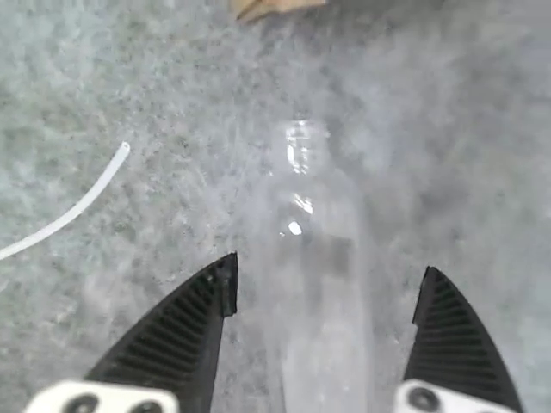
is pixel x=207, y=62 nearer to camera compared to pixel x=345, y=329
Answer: Yes.
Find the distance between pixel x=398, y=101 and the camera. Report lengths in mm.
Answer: 156 mm.
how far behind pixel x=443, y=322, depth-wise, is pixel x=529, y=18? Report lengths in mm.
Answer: 56 mm.
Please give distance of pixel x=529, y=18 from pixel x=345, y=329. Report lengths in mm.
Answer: 154 mm.
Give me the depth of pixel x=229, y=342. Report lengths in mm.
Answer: 179 mm.
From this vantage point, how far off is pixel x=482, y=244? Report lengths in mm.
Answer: 183 mm.
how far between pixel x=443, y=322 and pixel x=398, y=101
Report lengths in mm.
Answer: 92 mm.
